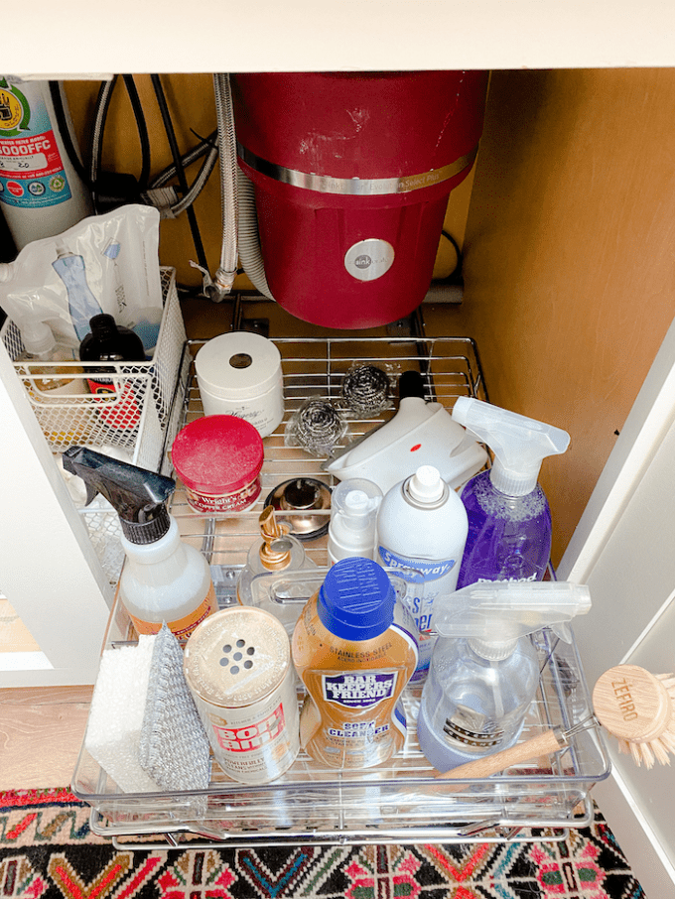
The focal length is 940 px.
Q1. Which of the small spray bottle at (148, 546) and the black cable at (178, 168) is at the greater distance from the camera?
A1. black cable

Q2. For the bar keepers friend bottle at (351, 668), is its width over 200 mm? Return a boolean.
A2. False

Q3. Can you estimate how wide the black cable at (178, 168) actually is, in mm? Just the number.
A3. 8

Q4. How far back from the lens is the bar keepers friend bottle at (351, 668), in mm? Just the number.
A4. 704

